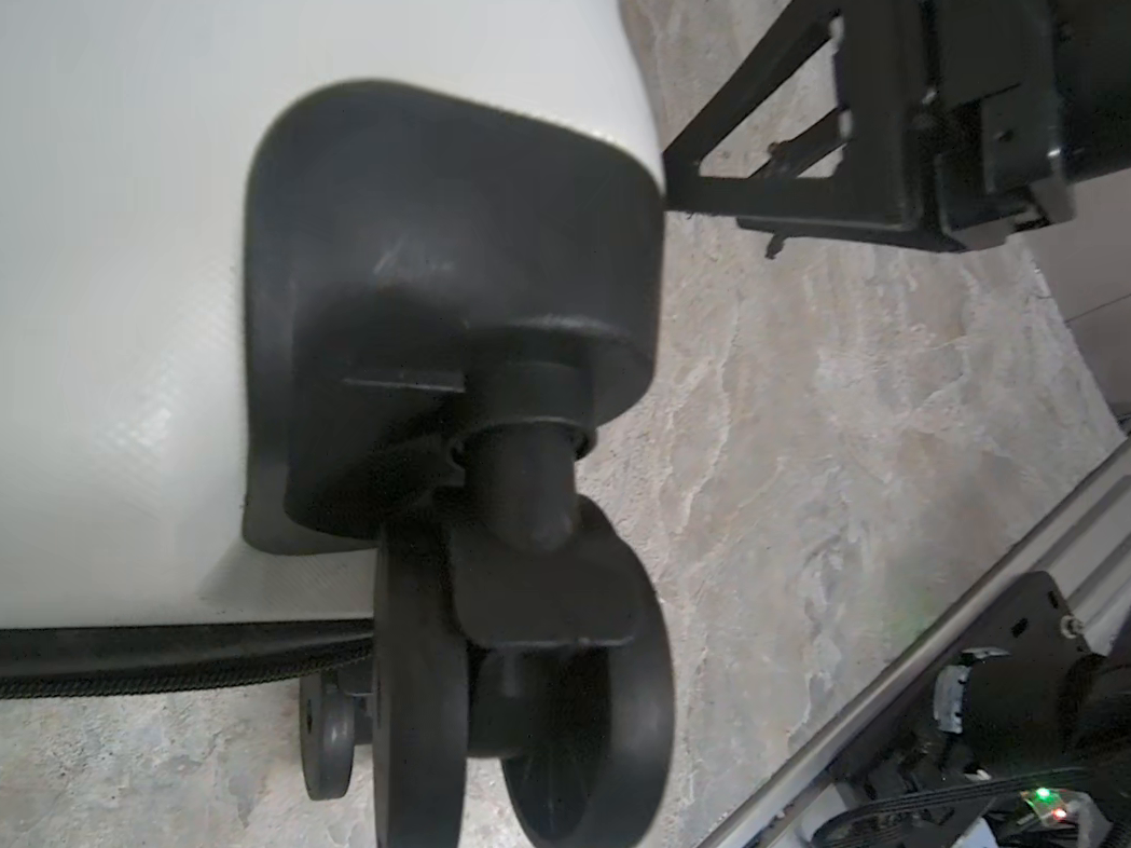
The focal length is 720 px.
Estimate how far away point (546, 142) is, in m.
0.103
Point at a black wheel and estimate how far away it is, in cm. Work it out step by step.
Location: (423, 652)
Opposite edges: (374, 696), (468, 696)
Apparent size = 468 - 374 = 94 px
Actual size: about 1.4 cm
Distance = focal length * actual size / apparent size = 720 * 1.4 / 94 = 10.7 cm
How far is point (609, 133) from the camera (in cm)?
10.8
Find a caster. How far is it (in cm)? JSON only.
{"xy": [329, 697], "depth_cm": 25.4}
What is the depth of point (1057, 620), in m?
0.428
